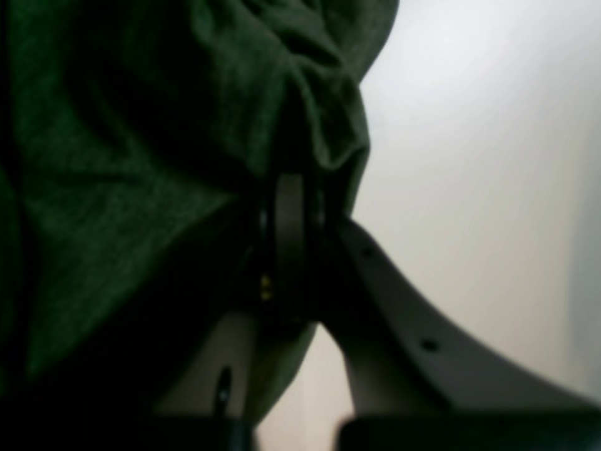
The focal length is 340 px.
<question>Compute the depth of pixel 444,76 in camera coordinates. Answer in millimeters.</question>
<answer>Its depth is about 162 millimeters.</answer>
<question>Between pixel 560,362 and pixel 367,208, what's closest to the camera?</question>
<answer>Pixel 367,208 is closer.</answer>
<question>How far are pixel 500,339 and pixel 560,362 from each other? Answer in millimeters.</question>
<answer>~47 millimeters</answer>
